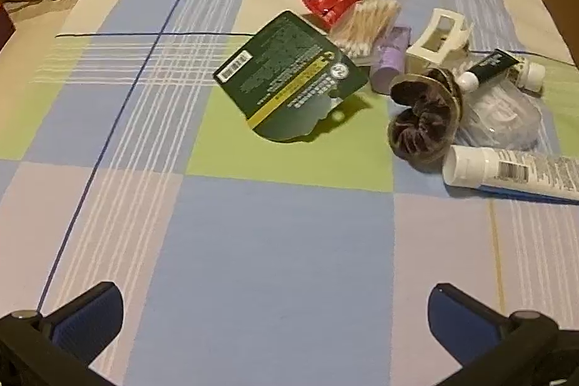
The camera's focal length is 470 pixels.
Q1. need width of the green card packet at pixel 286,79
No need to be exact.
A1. About 3in, judging by the image.

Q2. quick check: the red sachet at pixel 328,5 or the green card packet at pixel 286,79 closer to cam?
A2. The green card packet is in front.

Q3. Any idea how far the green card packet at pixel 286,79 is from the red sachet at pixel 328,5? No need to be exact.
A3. Just about 4in.

